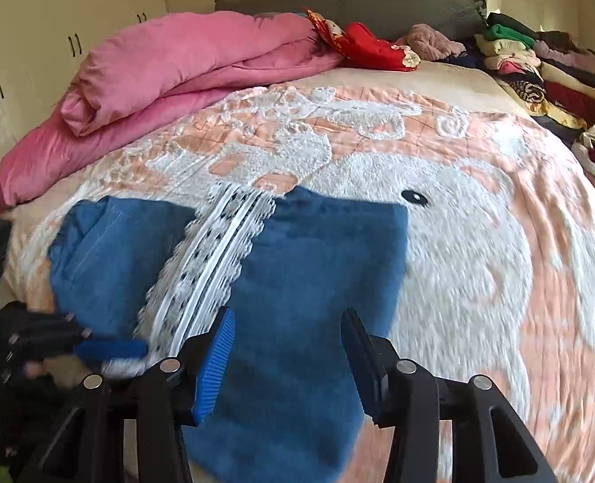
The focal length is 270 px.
- Is pixel (273, 473) located more distant from the camera compared to pixel (273, 364)? Return a boolean.
- False
- Is pixel (361, 76) located more distant from the camera compared to pixel (462, 293)? Return a boolean.
- True
- Is pixel (264, 361) located more distant from the camera compared to pixel (113, 239)? Return a boolean.
- False
